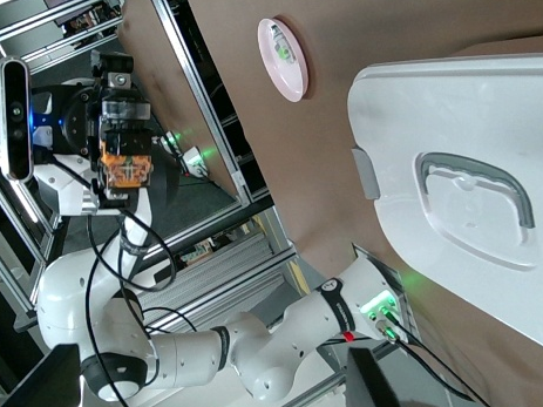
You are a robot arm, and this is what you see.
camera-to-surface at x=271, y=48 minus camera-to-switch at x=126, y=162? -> Subtracting the depth of the switch at x=126, y=162 from that of the surface at x=271, y=48 gives 59.6 centimeters.
